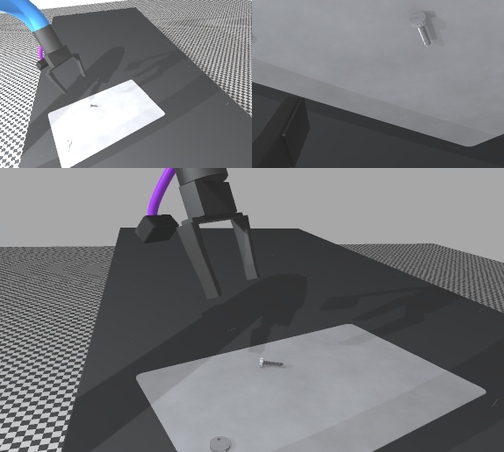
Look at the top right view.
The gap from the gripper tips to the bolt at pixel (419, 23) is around 10.8 cm.
